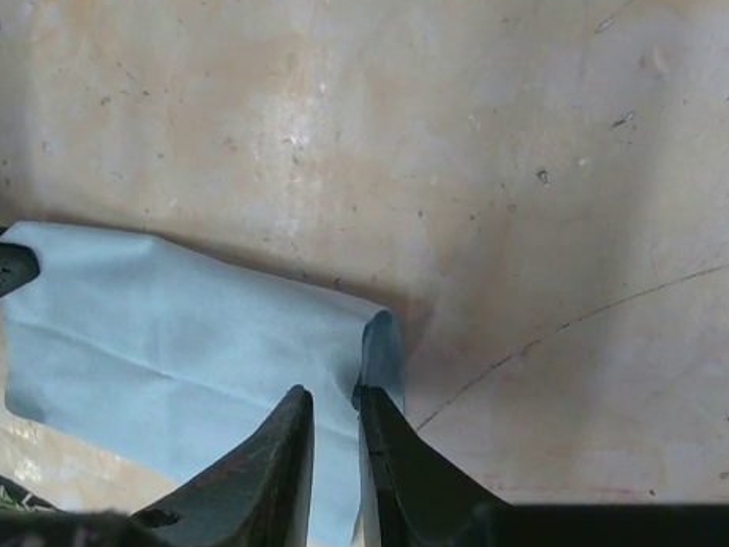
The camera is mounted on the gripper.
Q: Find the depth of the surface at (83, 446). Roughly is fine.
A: ~210 millimeters
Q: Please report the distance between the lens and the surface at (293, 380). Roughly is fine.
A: ~159 millimeters
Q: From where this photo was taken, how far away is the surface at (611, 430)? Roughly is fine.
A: ~133 millimeters
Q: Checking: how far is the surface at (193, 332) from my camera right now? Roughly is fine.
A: ~168 millimeters
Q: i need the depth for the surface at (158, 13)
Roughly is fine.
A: ~157 millimeters
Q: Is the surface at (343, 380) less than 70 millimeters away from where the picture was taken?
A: No
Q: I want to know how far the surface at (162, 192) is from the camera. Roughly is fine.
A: ~169 millimeters
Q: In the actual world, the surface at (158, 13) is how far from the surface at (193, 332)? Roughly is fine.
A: ~82 millimeters
